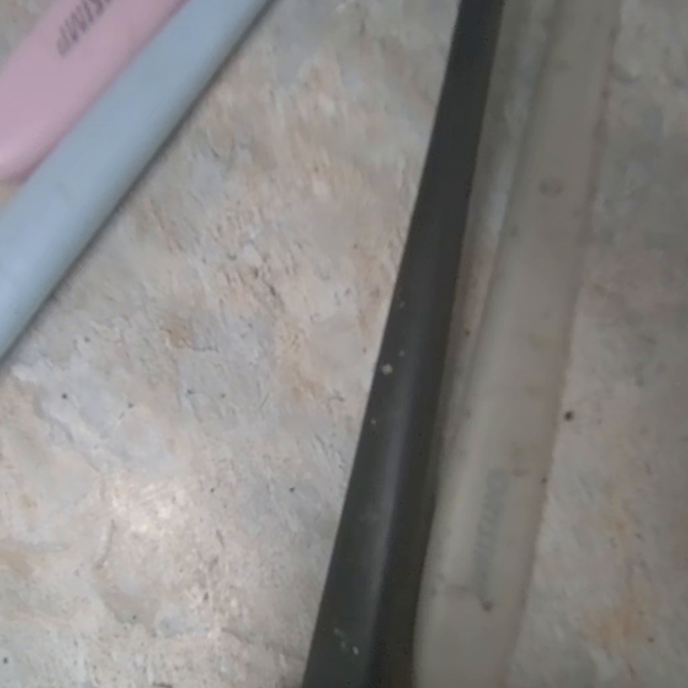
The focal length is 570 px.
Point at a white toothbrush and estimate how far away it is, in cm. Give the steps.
Pixel: (499, 458)
Edge pixels: (486, 297), (573, 313)
Size in the image = sqrt((573 - 486)**2 + (313 - 297)**2) = 88 px
Physical size ~ 1.5 cm
Depth = focal length * physical size / size in the image = 570 * 1.5 / 88 = 9.7 cm
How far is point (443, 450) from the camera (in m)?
0.10
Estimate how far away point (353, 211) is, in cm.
9.8
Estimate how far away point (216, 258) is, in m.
0.10
